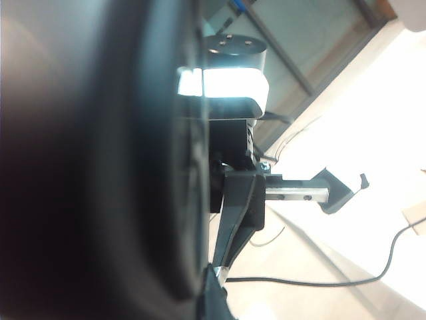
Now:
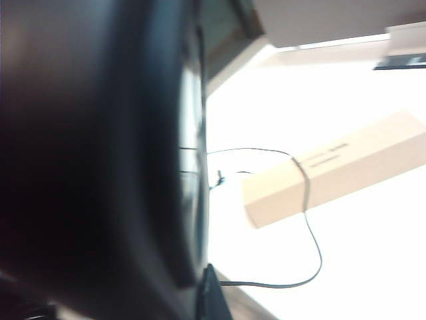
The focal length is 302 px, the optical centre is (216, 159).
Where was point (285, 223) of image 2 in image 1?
out of view
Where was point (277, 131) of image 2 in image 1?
out of view
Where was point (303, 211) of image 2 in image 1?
out of view
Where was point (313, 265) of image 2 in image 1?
out of view
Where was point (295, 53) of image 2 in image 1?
out of view
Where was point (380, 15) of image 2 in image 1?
out of view
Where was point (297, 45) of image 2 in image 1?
out of view
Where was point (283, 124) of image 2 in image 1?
out of view
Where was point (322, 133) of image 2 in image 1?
out of view
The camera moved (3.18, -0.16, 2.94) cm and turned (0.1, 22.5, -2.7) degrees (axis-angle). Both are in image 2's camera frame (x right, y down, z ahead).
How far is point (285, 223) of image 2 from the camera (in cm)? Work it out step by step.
In image 1: out of view, so can't triangulate
Estimated depth ≈ 50.6 cm
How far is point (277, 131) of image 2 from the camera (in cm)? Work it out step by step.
In image 1: out of view, so can't triangulate
Estimated depth ≈ 72.2 cm
